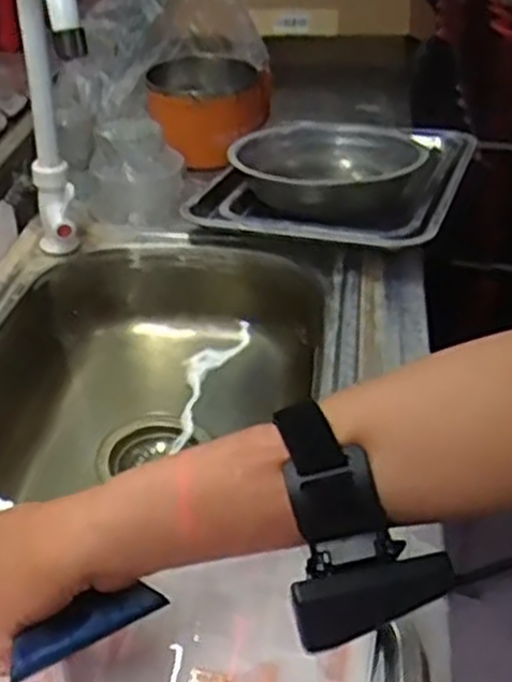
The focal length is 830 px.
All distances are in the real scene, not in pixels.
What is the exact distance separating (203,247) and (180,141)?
174 millimetres

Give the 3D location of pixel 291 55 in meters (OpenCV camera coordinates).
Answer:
(0.055, -0.443, 1.309)

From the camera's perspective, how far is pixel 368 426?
0.35 m

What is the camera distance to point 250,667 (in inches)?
17.72

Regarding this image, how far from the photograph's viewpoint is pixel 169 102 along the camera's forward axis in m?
0.94

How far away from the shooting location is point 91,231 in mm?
898

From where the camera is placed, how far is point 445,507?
0.35m

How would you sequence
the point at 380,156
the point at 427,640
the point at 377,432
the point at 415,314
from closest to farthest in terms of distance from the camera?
the point at 377,432, the point at 427,640, the point at 415,314, the point at 380,156

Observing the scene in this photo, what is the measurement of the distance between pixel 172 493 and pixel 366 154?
26.08 inches

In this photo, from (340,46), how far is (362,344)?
0.72m

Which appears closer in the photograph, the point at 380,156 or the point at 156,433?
the point at 156,433

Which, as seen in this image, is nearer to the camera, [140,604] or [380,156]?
[140,604]

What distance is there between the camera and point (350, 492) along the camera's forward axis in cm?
34.9

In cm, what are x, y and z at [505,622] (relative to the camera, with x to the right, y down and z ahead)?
(37.5, 42.4, 124.0)

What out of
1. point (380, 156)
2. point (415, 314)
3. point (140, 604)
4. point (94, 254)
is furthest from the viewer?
point (380, 156)

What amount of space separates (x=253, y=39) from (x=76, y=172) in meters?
0.34

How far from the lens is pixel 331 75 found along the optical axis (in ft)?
4.46

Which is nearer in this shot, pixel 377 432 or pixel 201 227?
pixel 377 432

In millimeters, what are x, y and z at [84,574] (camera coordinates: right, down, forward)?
(-77, 105, 367)

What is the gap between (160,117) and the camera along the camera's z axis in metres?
0.95

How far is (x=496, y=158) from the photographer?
148.5cm

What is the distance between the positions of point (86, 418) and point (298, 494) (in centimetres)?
49.1

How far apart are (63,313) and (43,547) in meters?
0.50
